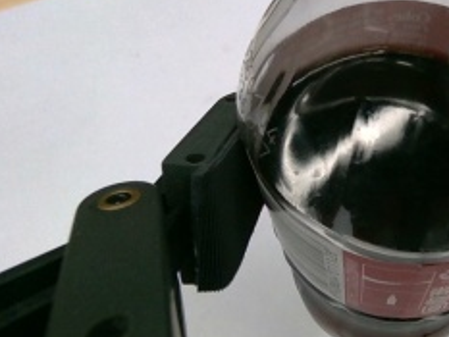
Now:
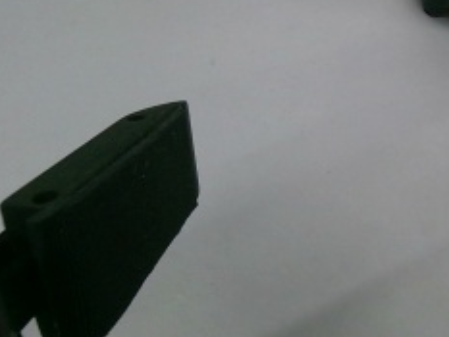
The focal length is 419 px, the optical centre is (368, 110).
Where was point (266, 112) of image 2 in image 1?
hidden
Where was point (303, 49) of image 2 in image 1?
hidden
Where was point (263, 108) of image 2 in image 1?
hidden
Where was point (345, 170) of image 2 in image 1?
[218, 314]
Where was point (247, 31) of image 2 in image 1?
hidden
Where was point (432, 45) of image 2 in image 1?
hidden
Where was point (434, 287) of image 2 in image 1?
out of view
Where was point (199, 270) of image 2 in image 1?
out of view
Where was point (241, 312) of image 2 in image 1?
out of view
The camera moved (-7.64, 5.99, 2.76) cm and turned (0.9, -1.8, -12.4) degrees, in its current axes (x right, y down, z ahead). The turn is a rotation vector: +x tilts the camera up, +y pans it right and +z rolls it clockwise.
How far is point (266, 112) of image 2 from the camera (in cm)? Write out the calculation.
In image 1: hidden, so can't triangulate
Depth ~ 18.4 cm
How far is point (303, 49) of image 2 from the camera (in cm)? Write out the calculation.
In image 1: hidden, so can't triangulate
Depth ~ 21.3 cm
